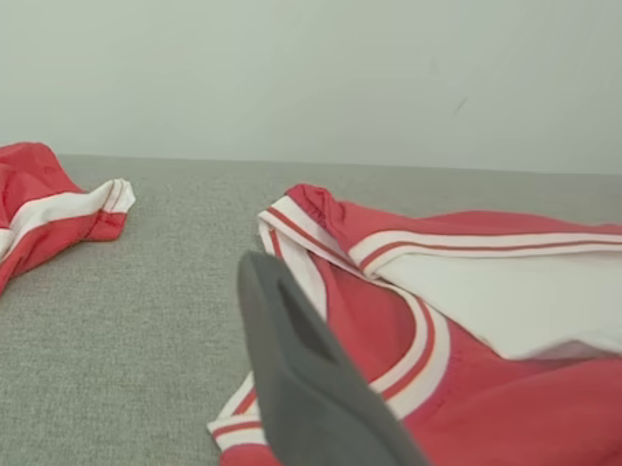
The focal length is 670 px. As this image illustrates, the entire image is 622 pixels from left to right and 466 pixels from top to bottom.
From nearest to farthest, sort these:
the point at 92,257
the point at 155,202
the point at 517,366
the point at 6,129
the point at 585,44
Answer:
the point at 517,366 → the point at 92,257 → the point at 155,202 → the point at 6,129 → the point at 585,44

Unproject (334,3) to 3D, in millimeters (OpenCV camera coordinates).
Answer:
(18, -193, 583)

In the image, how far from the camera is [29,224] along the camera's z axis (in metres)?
0.302

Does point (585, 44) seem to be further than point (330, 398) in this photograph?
Yes

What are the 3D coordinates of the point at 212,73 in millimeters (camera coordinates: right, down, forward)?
(-84, -141, 587)

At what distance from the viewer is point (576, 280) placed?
1.070 feet

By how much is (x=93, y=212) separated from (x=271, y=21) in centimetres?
31.2

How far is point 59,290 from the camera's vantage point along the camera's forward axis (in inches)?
11.52

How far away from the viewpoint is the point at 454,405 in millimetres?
260

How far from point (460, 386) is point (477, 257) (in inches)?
3.11

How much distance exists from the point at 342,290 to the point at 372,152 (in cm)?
35.9

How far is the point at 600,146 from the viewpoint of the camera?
2.301 feet

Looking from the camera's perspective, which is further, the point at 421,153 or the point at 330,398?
the point at 421,153

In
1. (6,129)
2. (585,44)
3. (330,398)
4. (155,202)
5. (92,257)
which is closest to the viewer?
(330,398)

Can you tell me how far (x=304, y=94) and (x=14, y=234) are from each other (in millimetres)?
366

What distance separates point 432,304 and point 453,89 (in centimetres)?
38.4

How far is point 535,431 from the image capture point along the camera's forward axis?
9.38 inches

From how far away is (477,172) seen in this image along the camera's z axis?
501 millimetres

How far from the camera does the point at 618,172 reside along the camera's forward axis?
0.717 metres

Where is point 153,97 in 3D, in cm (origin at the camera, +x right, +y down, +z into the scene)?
(-13.7, -12.2, 58.5)

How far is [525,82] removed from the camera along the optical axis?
0.655 meters

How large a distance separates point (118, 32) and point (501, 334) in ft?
1.335

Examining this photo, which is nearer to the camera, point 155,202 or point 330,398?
point 330,398
